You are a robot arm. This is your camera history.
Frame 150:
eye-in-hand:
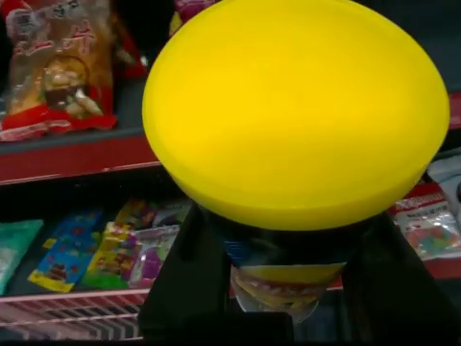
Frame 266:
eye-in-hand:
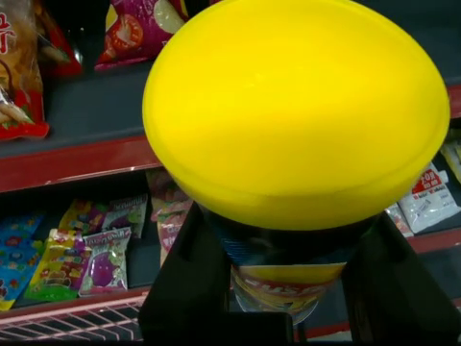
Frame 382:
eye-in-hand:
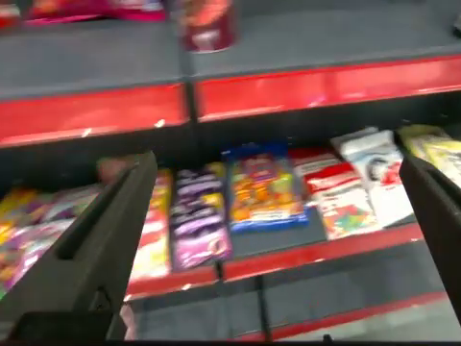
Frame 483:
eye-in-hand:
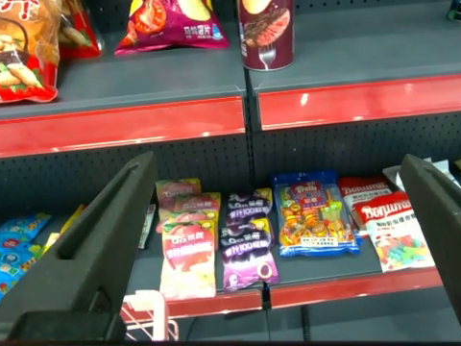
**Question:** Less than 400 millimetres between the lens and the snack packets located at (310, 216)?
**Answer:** No

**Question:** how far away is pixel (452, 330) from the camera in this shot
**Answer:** 848 millimetres

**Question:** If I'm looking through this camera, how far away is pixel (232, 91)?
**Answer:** 332 millimetres

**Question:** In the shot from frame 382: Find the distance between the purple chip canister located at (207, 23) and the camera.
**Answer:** 334 millimetres

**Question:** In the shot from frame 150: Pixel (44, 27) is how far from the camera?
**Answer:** 468 millimetres

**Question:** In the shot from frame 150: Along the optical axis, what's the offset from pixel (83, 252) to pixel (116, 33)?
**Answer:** -297 millimetres

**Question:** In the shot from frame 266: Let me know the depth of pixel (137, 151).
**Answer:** 370 millimetres

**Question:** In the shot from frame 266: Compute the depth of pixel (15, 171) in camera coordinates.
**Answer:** 384 millimetres

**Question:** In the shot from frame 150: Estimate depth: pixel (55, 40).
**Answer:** 448 millimetres

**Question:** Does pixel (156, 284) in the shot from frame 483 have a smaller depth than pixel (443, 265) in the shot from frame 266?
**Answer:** Yes

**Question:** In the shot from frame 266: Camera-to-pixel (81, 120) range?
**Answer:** 401 millimetres

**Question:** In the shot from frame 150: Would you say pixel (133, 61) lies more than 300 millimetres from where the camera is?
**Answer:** Yes

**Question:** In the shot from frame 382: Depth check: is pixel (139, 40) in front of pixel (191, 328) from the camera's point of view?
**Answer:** Yes

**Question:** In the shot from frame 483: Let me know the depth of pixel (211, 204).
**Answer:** 758 millimetres

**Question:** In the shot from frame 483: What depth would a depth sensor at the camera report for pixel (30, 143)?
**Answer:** 361 millimetres

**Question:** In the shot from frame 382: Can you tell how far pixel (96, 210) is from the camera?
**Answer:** 96 millimetres

